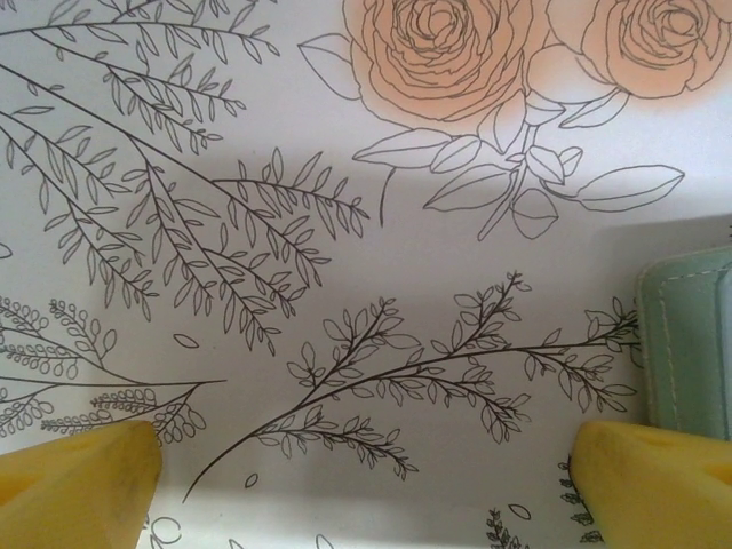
Taking depth into account, pixel (559, 125) and pixel (599, 430) are 6 centimetres apart.
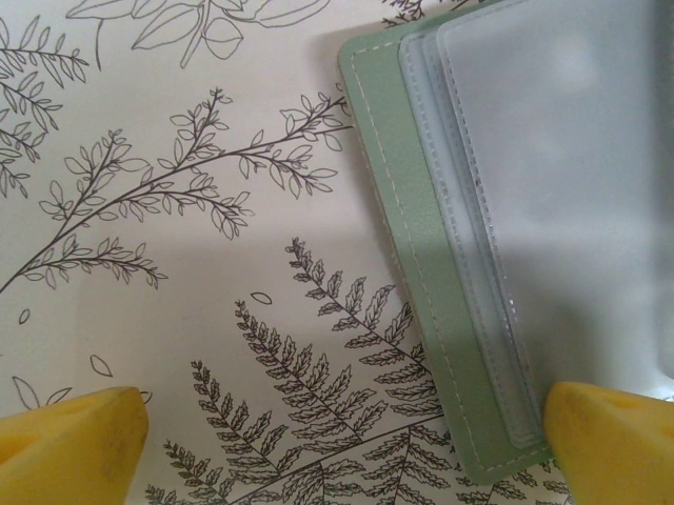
Taking depth into account, pixel (19, 229) and the card holder at pixel (415, 264) are 9 centimetres apart.
